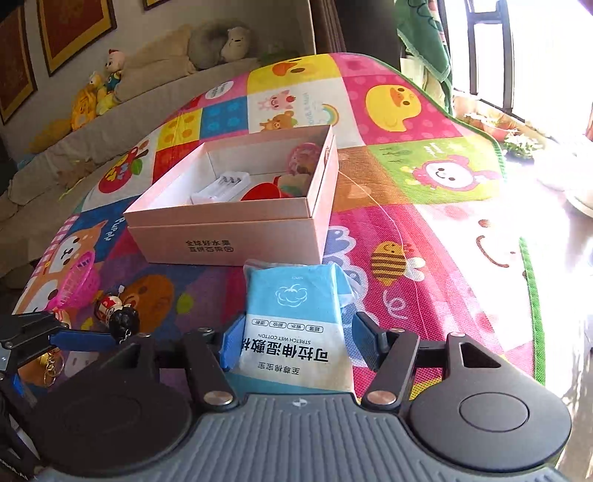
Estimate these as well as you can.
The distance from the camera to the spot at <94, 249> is 0.335 m.
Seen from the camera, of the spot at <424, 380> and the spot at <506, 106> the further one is the spot at <506, 106>.
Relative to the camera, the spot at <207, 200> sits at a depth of 0.332 m.
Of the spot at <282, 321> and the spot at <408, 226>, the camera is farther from the spot at <408, 226>.
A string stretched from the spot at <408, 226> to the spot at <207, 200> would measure 0.239 m.
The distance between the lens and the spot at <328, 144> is 0.287 m.
